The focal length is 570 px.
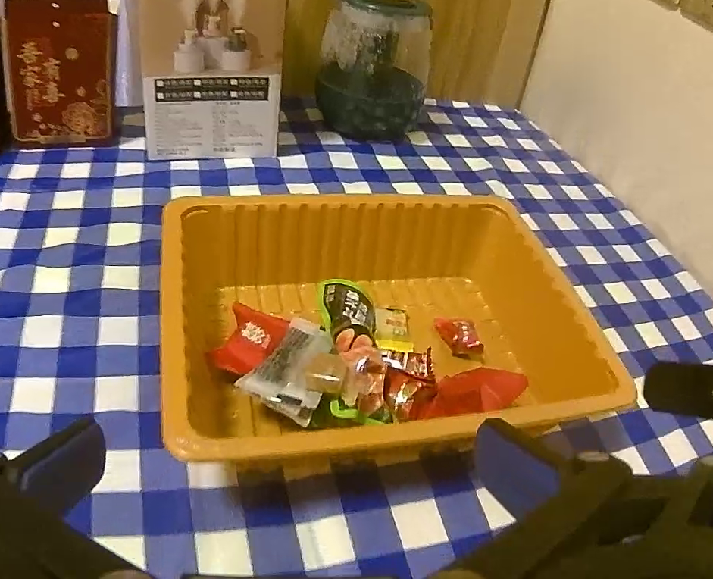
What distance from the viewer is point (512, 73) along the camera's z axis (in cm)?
76.0

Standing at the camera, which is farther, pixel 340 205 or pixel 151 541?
pixel 340 205

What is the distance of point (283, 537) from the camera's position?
0.278 meters

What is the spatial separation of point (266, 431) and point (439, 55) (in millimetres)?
575

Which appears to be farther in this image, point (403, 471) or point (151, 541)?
point (403, 471)

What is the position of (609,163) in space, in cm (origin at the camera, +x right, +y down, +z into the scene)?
(32.2, -15.6, 65.0)

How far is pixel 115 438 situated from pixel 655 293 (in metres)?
0.491

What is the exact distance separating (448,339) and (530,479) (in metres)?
0.293

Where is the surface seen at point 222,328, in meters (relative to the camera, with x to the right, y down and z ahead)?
(-0.092, 0.027, 0.380)

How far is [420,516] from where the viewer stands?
0.299 m

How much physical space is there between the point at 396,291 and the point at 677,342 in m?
0.269

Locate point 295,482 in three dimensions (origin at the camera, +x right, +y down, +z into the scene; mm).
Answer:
(-32, 108, 304)

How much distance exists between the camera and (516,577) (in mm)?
63

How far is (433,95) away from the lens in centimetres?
74.6

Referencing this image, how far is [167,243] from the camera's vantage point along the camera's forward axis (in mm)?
342

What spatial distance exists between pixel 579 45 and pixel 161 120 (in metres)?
0.537

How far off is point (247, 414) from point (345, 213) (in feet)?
0.539

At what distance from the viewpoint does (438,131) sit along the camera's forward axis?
2.230 feet

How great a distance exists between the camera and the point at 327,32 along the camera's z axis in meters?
0.563

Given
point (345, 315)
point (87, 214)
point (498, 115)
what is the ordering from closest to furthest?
point (345, 315)
point (87, 214)
point (498, 115)

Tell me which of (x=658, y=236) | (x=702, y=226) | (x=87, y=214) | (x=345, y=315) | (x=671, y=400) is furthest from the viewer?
(x=658, y=236)

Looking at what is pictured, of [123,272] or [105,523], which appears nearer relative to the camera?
[105,523]

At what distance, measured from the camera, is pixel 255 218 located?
0.394 m
